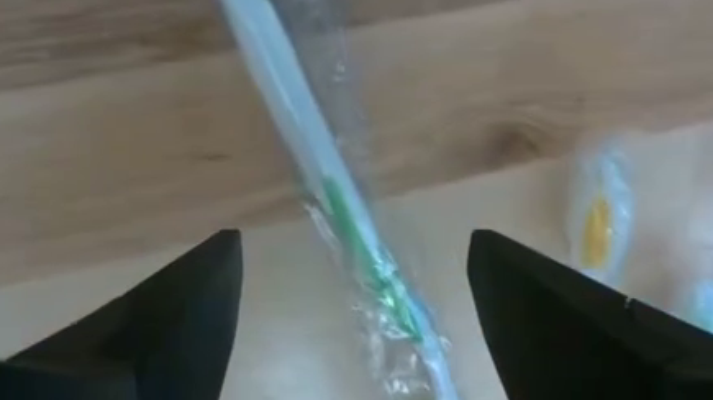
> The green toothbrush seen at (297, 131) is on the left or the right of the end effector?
left
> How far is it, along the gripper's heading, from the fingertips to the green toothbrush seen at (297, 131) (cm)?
1.9
